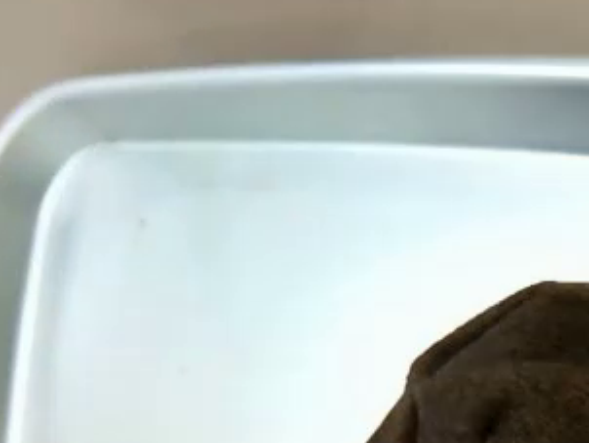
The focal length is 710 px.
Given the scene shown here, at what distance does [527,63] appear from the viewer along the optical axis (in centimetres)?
16.3

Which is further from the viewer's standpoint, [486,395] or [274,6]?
[274,6]

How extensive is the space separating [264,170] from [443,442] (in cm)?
11.7

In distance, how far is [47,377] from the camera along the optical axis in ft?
0.823

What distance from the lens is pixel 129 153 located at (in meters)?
0.249

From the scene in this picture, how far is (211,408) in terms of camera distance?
0.213 meters

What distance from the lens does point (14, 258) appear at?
0.261 metres

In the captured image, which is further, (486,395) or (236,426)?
(236,426)

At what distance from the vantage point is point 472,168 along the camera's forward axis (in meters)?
0.186

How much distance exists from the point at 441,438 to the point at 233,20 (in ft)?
0.546

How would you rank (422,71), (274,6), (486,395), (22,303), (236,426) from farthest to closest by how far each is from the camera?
(22,303) → (274,6) → (236,426) → (422,71) → (486,395)

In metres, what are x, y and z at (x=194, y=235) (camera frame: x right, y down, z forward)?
(-0.032, 0.004, 0.228)

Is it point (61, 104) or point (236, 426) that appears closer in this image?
point (236, 426)

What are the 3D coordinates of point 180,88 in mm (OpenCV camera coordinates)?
(-35, -41, 216)

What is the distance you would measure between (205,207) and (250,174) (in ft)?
0.062

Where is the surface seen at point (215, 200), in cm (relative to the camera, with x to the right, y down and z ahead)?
(-2.5, -0.7, 22.6)

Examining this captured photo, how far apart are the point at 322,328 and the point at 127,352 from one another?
0.243 ft

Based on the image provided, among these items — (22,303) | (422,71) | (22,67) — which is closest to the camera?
(422,71)

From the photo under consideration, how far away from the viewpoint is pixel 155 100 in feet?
0.740

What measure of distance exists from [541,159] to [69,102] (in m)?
0.157

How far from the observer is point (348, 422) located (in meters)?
0.190

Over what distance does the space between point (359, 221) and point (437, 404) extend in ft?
0.268

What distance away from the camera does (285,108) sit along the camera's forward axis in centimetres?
20.6
